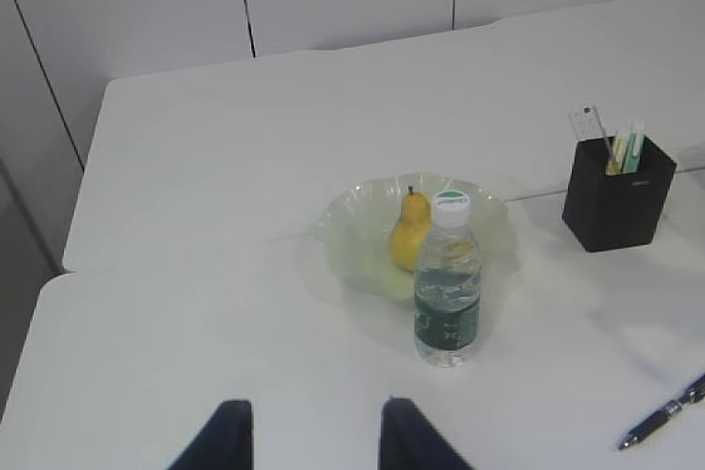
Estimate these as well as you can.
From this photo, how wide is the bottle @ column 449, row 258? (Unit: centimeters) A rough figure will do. 6 cm
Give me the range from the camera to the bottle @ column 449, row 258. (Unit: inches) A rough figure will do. 21 in
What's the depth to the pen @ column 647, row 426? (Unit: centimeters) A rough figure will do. 52 cm
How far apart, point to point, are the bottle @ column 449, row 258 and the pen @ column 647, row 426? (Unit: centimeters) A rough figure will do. 22 cm
